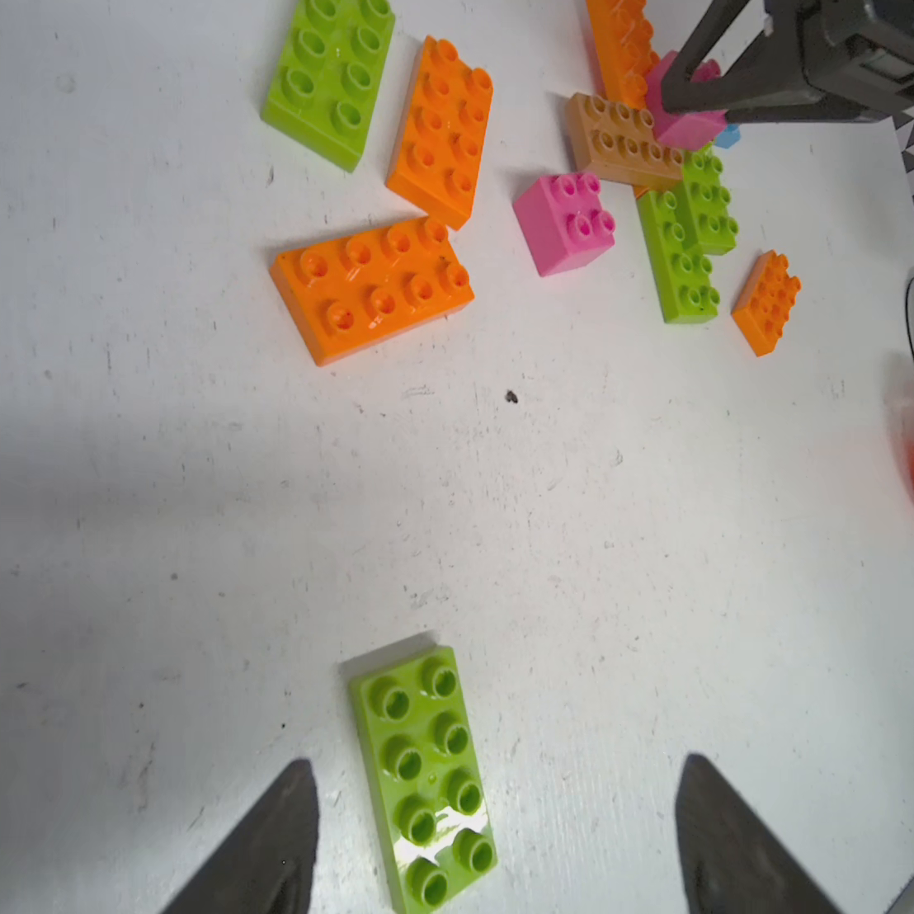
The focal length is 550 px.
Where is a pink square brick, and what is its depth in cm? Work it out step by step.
Location: (568, 228)
Edge pixels: (525, 236), (600, 206)
Span in pixels = √((600 - 525)² + (236 - 206)²) = 81 px
Real span ≈ 3.6 cm
Depth = focal length · real span / span in pixels = 550 · 3.6 / 81 = 24.4 cm
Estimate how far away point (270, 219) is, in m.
0.176
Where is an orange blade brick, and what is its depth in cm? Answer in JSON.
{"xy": [370, 283], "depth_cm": 18.3}
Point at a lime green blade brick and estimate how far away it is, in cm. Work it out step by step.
Location: (436, 840)
Edge pixels: (372, 792), (478, 771)
Span in pixels = √((478 - 372)² + (792 - 771)²) = 108 px
Real span ≈ 3.4 cm
Depth = focal length · real span / span in pixels = 550 · 3.4 / 108 = 17.3 cm
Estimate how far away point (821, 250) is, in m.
0.408
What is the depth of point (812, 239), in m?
0.402
